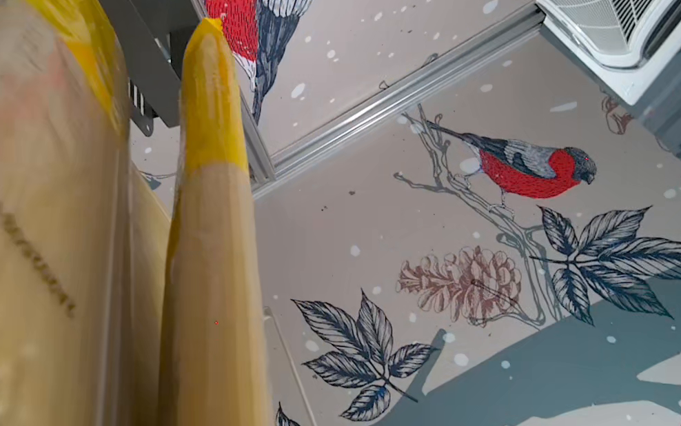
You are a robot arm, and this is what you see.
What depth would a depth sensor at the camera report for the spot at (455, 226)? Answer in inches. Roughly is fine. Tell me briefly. Along the camera's viewing axis, the spot at (455, 226) is 32 inches out.
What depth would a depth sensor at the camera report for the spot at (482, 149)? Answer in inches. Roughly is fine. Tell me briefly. Along the camera's viewing axis, the spot at (482, 149) is 33 inches out.
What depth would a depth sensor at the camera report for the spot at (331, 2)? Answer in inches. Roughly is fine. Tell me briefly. Along the camera's viewing axis, the spot at (331, 2) is 25 inches out.
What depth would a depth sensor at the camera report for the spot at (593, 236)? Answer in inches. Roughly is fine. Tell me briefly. Along the camera's viewing axis, the spot at (593, 236) is 31 inches out.
